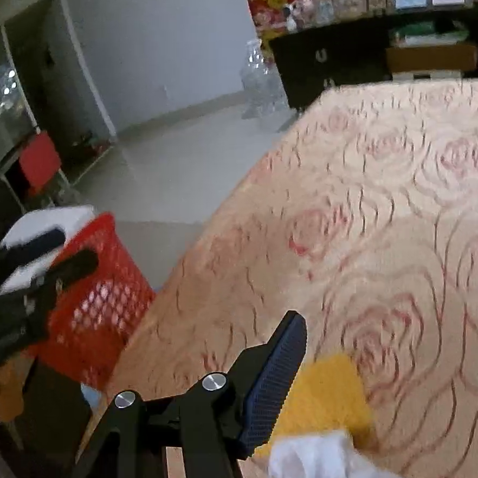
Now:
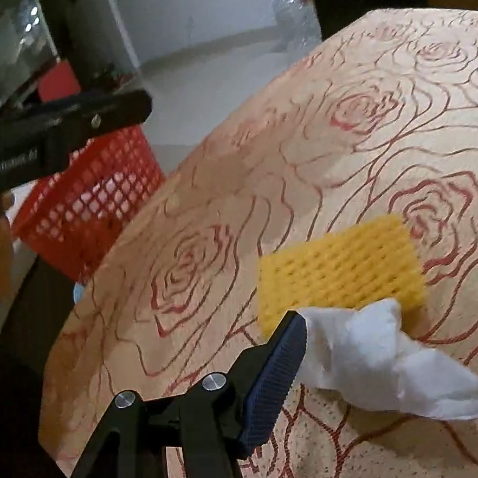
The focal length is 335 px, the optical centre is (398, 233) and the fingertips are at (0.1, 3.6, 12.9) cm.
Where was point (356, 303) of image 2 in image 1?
[317, 431]
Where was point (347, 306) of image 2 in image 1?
[310, 433]
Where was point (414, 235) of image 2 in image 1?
[362, 364]
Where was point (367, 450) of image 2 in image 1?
out of view
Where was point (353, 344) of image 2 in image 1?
[314, 465]
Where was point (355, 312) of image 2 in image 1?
[318, 438]
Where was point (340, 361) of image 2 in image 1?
[311, 472]
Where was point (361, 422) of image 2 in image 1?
out of view
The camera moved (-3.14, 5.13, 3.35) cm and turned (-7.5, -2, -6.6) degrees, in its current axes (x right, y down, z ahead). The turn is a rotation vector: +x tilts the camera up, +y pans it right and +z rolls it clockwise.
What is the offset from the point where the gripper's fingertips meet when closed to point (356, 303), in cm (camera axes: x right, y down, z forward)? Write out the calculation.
Same point in image 1: (317, 431)
Lens distortion: too large to triangulate
Depth ~ 13.3 cm
Right of the camera = (x - centre x) * depth / focal length = (356 - 398) * 13.3 / 335 = -1.7 cm
Down from the camera = (y - centre y) * depth / focal length = (303 - 233) * 13.3 / 335 = 2.8 cm
Offset = (right, down, depth) - fingertips = (-1.7, 2.8, 13.3) - (0.1, 3.6, 12.9) = (-1.8, -0.8, 0.4) cm
Between the fingers? maybe
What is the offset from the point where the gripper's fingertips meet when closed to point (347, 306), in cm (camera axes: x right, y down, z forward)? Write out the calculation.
Same point in image 1: (310, 433)
Lens distortion: too large to triangulate
Depth ~ 13.3 cm
Right of the camera = (x - centre x) * depth / focal length = (347 - 398) * 13.3 / 335 = -2.0 cm
Down from the camera = (y - centre y) * depth / focal length = (306 - 233) * 13.3 / 335 = 2.9 cm
Offset = (right, down, depth) - fingertips = (-2.0, 2.9, 13.3) - (0.1, 3.6, 12.9) = (-2.1, -0.7, 0.4) cm
Between the fingers? maybe
